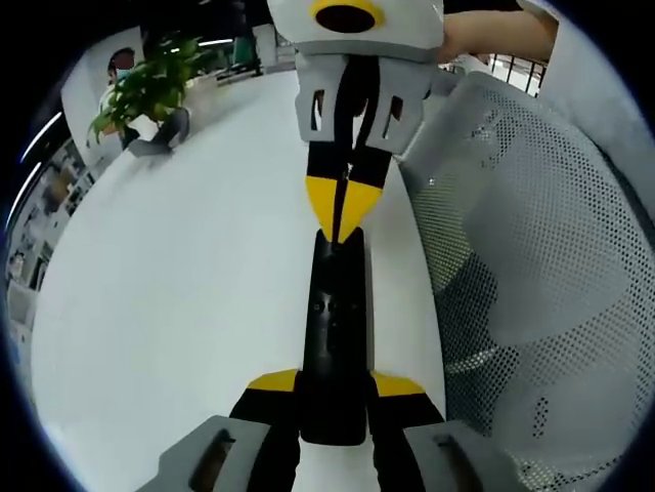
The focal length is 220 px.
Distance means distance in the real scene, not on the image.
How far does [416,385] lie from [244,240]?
0.592 feet

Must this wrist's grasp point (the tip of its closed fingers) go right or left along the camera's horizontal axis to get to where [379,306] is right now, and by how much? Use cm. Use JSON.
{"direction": "right", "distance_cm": 3.2}

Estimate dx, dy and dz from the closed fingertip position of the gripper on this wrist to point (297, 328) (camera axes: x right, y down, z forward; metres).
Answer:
(-0.026, -0.004, 0.022)

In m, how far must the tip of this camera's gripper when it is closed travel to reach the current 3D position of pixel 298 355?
0.030

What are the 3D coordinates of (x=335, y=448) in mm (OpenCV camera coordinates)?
(-2, 118, 101)

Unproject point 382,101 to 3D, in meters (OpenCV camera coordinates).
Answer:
(0.026, -0.096, 0.101)

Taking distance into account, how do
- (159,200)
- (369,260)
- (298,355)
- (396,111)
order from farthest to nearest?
1. (159,200)
2. (369,260)
3. (298,355)
4. (396,111)

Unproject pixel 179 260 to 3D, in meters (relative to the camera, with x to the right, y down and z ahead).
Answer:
(-0.163, -0.002, 0.179)

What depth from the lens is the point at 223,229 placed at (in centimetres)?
19.8

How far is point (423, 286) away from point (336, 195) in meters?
0.095

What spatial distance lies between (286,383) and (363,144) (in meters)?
0.141

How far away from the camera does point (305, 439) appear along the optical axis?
88 millimetres

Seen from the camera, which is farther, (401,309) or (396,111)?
(401,309)

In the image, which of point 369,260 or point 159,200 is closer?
point 369,260

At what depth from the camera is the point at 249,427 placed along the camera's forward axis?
0.172 ft

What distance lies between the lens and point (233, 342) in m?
0.140

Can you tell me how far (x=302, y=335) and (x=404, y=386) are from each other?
3.20 inches

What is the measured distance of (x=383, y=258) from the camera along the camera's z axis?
17.5 cm

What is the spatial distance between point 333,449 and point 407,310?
113 mm

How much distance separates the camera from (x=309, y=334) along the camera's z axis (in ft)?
0.403

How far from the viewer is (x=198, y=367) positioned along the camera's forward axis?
5.01 inches

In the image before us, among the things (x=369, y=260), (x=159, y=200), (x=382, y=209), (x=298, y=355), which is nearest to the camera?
(x=298, y=355)

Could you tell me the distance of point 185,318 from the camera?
0.485ft

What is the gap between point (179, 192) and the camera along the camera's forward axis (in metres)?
0.243

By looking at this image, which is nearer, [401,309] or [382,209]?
[401,309]

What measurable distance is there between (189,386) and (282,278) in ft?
0.396

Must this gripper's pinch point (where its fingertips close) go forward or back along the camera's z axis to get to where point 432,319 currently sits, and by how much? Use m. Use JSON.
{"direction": "forward", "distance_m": 0.022}
